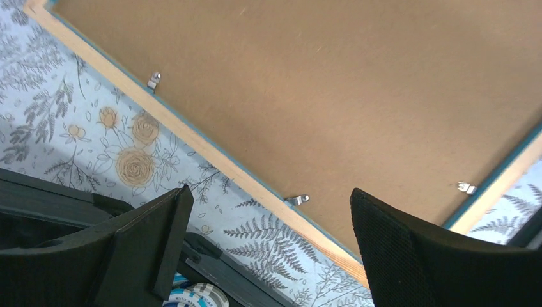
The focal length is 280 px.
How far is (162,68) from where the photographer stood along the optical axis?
9.86 inches

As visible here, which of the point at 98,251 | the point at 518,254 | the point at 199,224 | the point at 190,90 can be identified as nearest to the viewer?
the point at 518,254

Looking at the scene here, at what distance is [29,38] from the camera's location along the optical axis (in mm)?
263

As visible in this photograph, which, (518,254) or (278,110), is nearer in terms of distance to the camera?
(518,254)

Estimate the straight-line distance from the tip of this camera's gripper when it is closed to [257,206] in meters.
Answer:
0.13

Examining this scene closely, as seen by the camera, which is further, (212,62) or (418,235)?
(212,62)

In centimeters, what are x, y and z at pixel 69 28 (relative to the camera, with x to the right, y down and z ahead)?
(-18.1, -11.4, 24.2)

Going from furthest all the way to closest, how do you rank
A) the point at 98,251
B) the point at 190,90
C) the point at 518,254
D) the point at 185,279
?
1. the point at 190,90
2. the point at 185,279
3. the point at 98,251
4. the point at 518,254

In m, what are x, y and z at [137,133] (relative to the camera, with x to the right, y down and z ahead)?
(-0.132, -0.022, 0.268)

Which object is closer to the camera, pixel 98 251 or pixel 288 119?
pixel 98 251

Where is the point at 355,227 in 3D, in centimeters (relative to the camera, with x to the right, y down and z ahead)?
(4.2, 3.6, 14.0)

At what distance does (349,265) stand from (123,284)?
214 mm

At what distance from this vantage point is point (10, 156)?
10.89 inches

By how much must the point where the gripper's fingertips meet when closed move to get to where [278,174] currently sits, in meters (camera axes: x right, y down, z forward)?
(0.008, -0.002, 0.107)

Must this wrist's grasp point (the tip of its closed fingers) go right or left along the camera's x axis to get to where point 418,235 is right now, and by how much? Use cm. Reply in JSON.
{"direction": "right", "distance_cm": 4.6}

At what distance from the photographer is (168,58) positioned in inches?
9.80

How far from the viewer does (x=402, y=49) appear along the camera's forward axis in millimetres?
238

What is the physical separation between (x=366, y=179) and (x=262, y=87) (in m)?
0.13

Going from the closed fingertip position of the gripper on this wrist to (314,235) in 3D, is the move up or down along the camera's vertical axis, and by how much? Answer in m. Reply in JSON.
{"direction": "down", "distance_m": 0.054}

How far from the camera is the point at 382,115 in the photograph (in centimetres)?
24.5

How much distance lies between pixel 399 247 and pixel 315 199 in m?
0.17

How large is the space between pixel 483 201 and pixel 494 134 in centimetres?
6.1

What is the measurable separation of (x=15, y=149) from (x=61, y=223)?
16.4 centimetres

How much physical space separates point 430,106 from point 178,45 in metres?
0.23

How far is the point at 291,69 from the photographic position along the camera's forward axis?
0.24 meters

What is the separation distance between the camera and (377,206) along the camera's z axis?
0.11 meters

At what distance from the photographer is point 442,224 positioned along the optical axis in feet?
0.83
